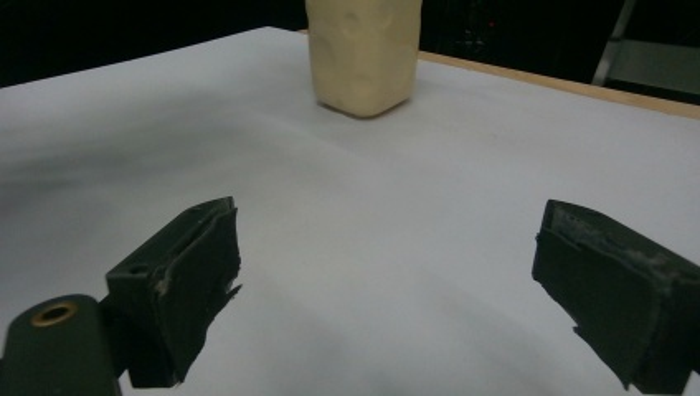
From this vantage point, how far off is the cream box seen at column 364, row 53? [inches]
I'd say 11.6 inches.
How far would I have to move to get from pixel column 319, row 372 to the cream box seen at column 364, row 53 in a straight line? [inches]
Somewhere around 9.5 inches.
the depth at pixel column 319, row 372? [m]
0.150 metres from the camera.
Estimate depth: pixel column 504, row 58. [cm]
172.5 centimetres or so.
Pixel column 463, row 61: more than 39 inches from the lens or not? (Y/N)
N
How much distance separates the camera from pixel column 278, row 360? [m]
Somewhere near 0.155 metres.
